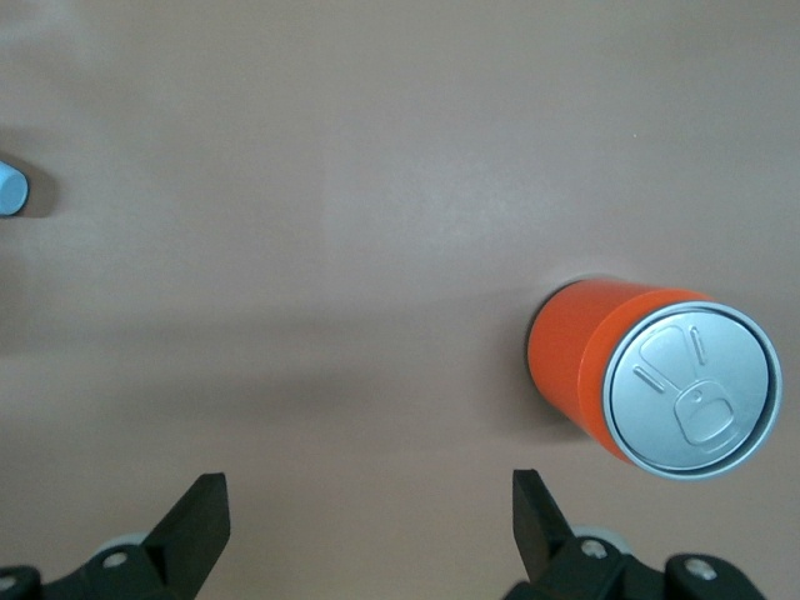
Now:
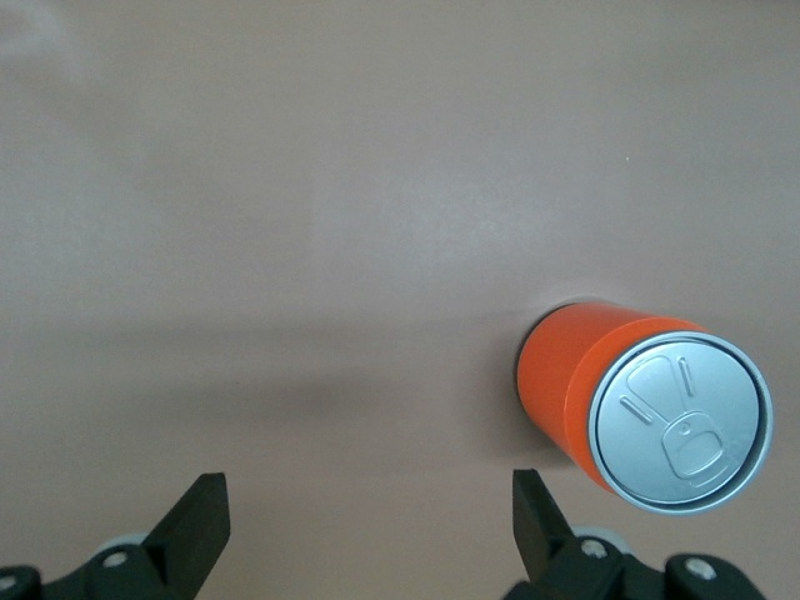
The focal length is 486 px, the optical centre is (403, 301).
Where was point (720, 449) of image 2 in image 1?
[731, 415]
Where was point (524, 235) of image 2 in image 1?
[533, 213]
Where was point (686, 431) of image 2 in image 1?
[698, 399]
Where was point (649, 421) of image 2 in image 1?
[662, 390]
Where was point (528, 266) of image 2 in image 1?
[537, 244]
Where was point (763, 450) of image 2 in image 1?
[772, 415]
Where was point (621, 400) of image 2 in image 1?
[635, 370]
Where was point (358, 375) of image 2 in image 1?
[371, 355]
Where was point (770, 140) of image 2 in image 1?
[777, 113]
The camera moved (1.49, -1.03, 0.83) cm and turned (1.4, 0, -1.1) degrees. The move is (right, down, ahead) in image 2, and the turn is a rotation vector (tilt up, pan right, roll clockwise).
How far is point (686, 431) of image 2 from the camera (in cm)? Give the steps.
Same point in image 1: (698, 399)
Lens distortion: small
Without the rotation = (698, 399) rotated by (-1.4, 0, 1.1) degrees = (698, 417)
Shift in y = 417 - 431 = -14 px
Pixels from centre = 417 - 301 = 116 px
Depth = (focal length * move down - pixels from centre * move ahead) / shift = (486 * (-1.03) - 116 * 0.83) / (-14) = (-500.58 - 96.28) / (-14) = -596.86 / (-14) = 42.6 cm
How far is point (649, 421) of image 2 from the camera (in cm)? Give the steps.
Same point in image 1: (662, 390)
Lens distortion: small
Without the rotation = (662, 390) rotated by (-1.4, 0, 1.1) degrees = (661, 407)
Shift in y = 407 - 421 = -14 px
Pixels from centre = 407 - 301 = 106 px
Depth = (focal length * move down - pixels from centre * move ahead) / shift = (486 * (-1.03) - 106 * 0.83) / (-14) = (-500.58 - 87.98) / (-14) = -588.56 / (-14) = 42.0 cm
